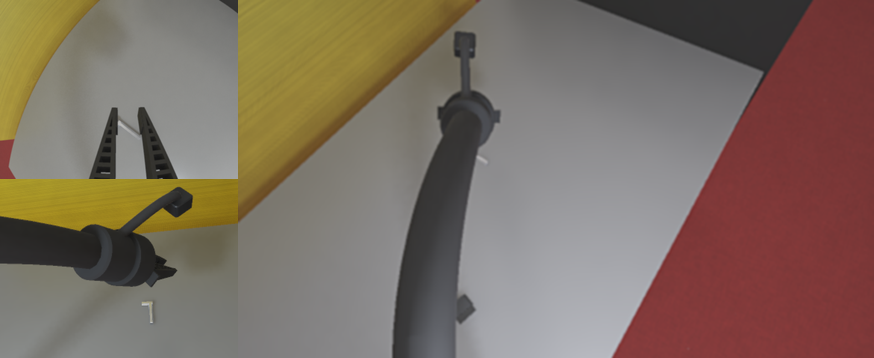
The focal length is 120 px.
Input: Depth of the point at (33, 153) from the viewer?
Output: about 30cm
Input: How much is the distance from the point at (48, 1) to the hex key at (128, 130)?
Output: about 54cm
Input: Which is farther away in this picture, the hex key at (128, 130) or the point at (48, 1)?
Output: the point at (48, 1)
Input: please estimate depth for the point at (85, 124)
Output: about 27cm
